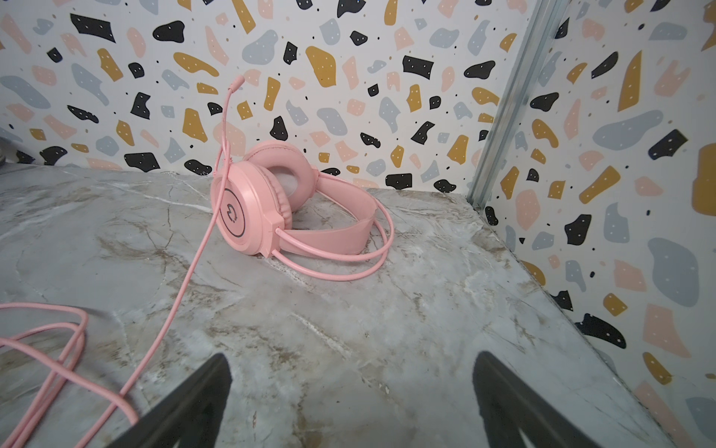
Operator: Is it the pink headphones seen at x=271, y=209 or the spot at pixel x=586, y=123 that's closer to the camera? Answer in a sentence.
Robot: Depth-wise, of the pink headphones seen at x=271, y=209 and the spot at pixel x=586, y=123, the nearer is the pink headphones seen at x=271, y=209.
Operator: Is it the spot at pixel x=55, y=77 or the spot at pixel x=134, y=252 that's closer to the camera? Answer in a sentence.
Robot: Depth-wise, of the spot at pixel x=55, y=77 and the spot at pixel x=134, y=252, the nearer is the spot at pixel x=134, y=252.
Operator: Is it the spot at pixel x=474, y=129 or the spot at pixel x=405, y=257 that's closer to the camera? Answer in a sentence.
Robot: Depth-wise, of the spot at pixel x=474, y=129 and the spot at pixel x=405, y=257, the nearer is the spot at pixel x=405, y=257.
